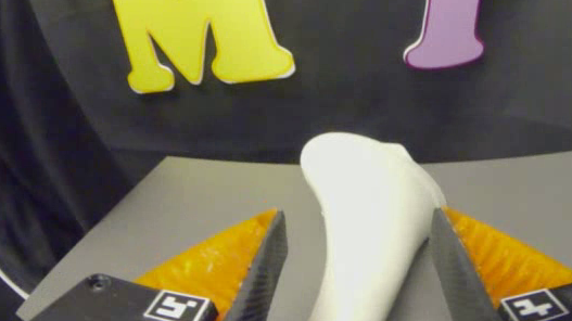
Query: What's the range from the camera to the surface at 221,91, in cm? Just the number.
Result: 66.0
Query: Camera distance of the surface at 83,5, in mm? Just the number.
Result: 591
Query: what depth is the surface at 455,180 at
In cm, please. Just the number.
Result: 27.0
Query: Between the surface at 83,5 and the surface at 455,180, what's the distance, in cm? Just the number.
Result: 77.0
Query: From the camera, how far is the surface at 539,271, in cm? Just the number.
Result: 8.6
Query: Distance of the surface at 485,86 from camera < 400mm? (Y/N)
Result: N.
